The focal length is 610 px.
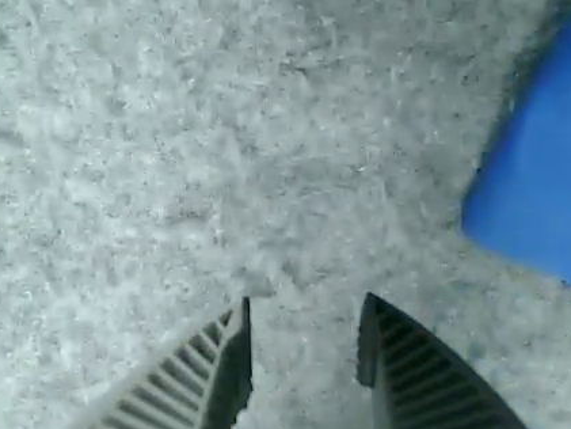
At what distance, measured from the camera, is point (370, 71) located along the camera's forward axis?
20.1 cm

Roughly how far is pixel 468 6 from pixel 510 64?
0.077ft

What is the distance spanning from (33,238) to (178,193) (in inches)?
2.13

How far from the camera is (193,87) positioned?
204 millimetres

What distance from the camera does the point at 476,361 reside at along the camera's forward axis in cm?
23.1

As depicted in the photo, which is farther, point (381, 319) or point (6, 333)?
point (6, 333)

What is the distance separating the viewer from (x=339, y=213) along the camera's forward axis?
215 millimetres

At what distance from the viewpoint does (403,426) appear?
92mm

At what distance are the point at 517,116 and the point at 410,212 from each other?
48mm

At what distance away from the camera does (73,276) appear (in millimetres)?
222

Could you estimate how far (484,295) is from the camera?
22.3cm

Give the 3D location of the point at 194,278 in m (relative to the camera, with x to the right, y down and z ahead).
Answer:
(-0.033, 0.023, 0.222)

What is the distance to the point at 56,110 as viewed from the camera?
0.21 metres

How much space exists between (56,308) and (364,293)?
11.2 centimetres

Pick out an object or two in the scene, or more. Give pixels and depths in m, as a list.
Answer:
- bare grey table (77,95): 0.206 m

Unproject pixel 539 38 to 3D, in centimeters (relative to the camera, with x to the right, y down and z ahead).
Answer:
(8.2, -5.7, 19.7)

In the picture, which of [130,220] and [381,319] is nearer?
[381,319]

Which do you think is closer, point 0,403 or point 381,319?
point 381,319
